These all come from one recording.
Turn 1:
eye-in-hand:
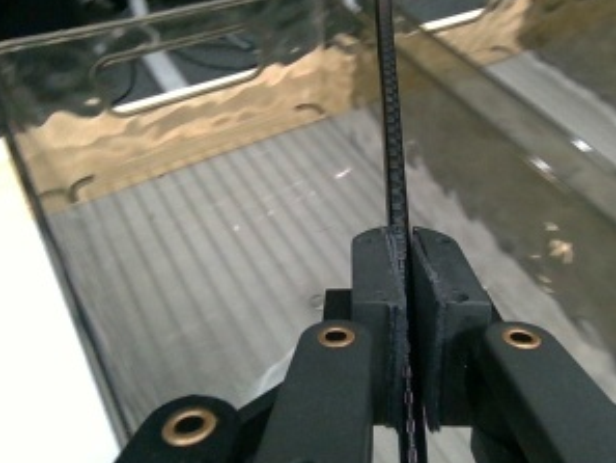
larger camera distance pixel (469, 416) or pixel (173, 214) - pixel (173, 214)
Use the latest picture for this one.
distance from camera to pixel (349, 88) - 258 millimetres
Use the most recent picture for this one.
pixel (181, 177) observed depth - 251 millimetres
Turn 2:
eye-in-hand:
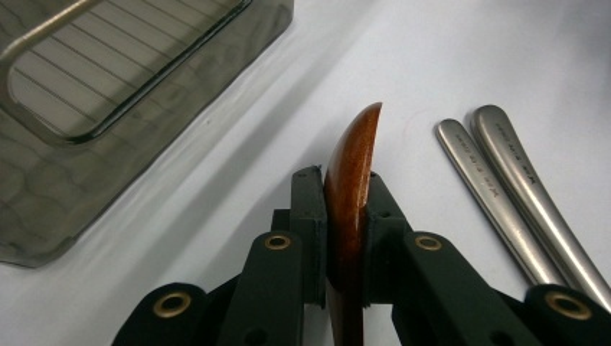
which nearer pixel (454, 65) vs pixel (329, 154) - pixel (329, 154)
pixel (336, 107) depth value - 135 millimetres
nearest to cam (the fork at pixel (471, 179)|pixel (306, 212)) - pixel (306, 212)
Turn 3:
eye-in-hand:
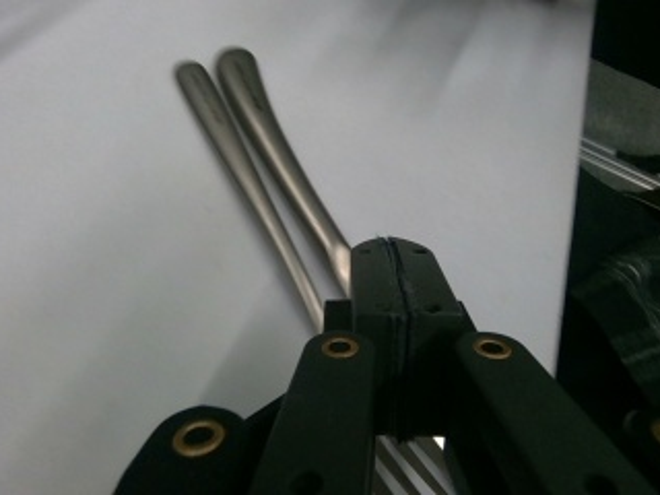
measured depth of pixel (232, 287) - 143 millimetres
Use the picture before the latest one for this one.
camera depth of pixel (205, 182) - 116 millimetres
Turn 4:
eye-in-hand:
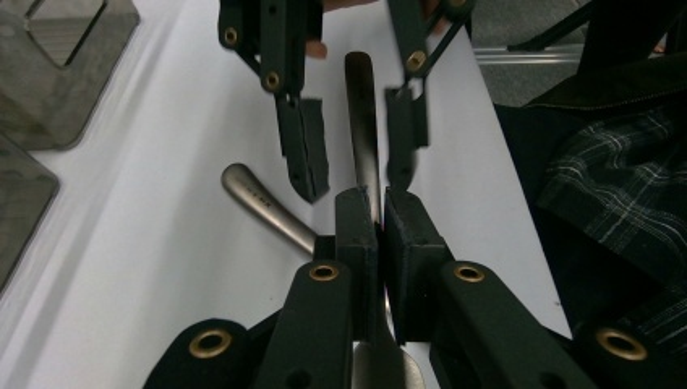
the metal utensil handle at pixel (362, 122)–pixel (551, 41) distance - 1481 millimetres
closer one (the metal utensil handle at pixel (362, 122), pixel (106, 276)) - the metal utensil handle at pixel (362, 122)
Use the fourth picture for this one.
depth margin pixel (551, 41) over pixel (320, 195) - 1140 millimetres
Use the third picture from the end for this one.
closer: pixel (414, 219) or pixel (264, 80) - pixel (414, 219)
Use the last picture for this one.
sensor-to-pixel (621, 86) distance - 298 millimetres
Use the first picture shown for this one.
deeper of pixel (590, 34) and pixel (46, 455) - pixel (590, 34)
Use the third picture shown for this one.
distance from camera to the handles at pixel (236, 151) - 165 millimetres
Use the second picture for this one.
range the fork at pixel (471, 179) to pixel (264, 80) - 96 millimetres
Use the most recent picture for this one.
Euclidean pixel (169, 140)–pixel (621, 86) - 360 millimetres
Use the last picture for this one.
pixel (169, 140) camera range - 217 millimetres
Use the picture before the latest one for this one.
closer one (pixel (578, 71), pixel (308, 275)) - pixel (308, 275)
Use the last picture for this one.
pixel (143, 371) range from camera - 147 millimetres
